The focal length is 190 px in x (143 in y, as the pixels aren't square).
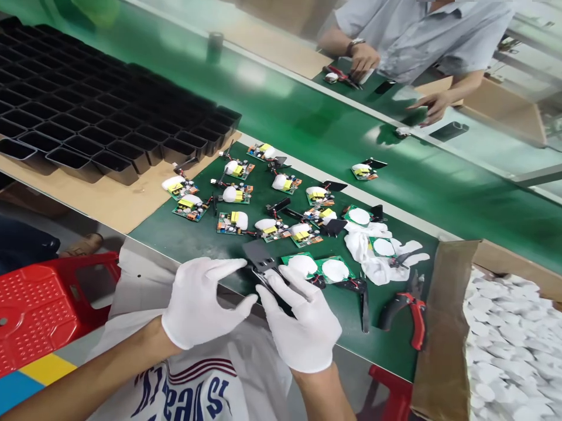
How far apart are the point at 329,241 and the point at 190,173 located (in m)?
0.316

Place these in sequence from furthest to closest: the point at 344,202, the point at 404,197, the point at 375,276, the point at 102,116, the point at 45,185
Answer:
the point at 404,197, the point at 344,202, the point at 375,276, the point at 102,116, the point at 45,185

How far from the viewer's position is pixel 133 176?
280 millimetres

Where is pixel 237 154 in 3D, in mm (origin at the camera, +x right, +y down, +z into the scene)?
(-94, -165, 417)

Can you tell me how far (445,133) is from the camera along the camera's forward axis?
823 mm

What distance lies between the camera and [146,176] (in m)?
0.302

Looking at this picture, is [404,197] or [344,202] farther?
[404,197]

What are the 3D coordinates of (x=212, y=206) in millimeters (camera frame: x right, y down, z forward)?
(-121, -11, 332)

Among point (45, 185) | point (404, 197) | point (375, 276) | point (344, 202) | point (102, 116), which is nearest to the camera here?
point (45, 185)

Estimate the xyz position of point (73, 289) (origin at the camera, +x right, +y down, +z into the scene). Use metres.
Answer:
(-0.556, 0.291, 0.402)

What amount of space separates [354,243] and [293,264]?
0.148 meters

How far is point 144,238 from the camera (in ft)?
0.861

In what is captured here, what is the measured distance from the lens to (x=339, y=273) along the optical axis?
0.363 m

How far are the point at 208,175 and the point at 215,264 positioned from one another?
0.223 metres

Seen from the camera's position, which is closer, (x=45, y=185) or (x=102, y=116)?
(x=45, y=185)

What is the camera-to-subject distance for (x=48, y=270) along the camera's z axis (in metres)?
0.371

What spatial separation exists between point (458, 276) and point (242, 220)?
15.85 inches

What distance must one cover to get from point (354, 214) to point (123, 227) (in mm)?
431

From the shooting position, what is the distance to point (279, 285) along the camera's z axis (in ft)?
0.865

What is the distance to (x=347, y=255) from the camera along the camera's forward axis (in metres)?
0.419

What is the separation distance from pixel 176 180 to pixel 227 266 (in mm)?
208

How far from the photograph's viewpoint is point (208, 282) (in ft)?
0.753

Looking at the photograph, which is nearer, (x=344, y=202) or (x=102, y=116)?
(x=102, y=116)
